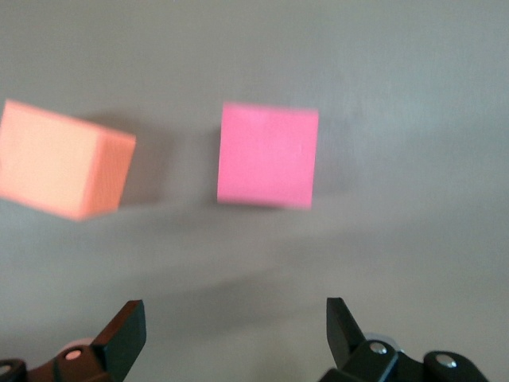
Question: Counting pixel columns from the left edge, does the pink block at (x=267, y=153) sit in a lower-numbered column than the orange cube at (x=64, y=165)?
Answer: no

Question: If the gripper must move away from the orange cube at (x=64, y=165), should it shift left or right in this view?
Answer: right

